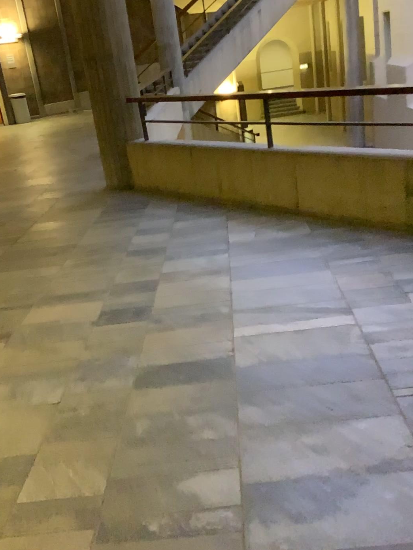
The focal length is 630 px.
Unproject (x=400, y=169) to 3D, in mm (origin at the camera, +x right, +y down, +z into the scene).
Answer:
(1283, -697, 4121)

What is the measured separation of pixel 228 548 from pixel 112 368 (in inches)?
50.2

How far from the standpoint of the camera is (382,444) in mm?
2161

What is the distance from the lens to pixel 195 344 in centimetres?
304

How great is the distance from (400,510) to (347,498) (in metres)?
0.16

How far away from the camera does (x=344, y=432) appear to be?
2247 millimetres

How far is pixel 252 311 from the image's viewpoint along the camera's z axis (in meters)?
3.30

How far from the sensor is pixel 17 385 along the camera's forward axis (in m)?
2.90

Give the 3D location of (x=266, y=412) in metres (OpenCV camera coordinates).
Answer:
(0.23, 0.53, 2.43)

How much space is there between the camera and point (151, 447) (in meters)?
2.32

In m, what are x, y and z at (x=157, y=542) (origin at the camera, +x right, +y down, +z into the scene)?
(-0.14, 0.78, 1.87)

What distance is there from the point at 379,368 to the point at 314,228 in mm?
2126

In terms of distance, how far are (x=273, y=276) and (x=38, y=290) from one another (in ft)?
4.93

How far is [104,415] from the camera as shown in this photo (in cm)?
257

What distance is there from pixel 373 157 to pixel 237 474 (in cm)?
283

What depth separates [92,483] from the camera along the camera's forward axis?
7.14 feet

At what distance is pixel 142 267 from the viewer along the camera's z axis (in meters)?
4.18
